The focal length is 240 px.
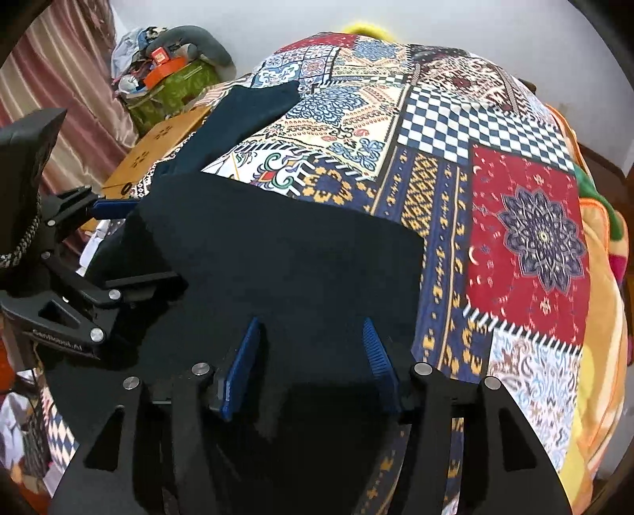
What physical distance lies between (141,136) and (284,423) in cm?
194.0

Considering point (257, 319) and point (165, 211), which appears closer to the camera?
point (257, 319)

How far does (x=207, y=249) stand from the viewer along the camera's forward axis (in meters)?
0.144

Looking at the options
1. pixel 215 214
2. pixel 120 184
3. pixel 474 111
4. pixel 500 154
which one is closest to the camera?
pixel 215 214

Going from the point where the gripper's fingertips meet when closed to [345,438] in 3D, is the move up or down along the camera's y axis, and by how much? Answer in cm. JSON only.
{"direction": "down", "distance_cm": 4.6}

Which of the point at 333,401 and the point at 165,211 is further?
the point at 165,211

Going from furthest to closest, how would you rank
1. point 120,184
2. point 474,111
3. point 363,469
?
point 120,184 → point 474,111 → point 363,469

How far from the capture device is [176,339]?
117mm

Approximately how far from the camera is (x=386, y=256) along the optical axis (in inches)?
5.17

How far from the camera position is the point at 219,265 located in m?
0.139

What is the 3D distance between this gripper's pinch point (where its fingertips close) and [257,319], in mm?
29

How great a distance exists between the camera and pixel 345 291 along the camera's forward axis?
0.126 meters

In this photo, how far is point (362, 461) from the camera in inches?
3.38

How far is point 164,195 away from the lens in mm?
172

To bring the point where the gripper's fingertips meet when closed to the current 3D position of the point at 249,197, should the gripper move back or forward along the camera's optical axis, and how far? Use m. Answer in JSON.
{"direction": "forward", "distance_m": 0.030}

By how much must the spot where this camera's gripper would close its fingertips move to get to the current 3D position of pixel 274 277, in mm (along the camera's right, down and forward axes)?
(-20, -28, 2)

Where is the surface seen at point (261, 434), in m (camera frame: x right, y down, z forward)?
(-0.022, 0.080, 0.091)

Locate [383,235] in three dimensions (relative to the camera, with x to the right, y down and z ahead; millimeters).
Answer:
(43, -16, 136)

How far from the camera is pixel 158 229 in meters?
0.155

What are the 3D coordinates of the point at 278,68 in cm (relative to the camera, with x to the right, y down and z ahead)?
(-7.8, -49.7, 48.0)

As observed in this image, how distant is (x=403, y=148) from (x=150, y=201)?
25.0cm

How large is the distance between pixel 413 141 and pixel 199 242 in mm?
236

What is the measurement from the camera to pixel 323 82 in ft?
1.405

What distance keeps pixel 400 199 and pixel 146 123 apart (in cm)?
182.5

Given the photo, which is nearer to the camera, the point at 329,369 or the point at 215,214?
the point at 329,369

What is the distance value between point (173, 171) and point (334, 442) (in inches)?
17.76
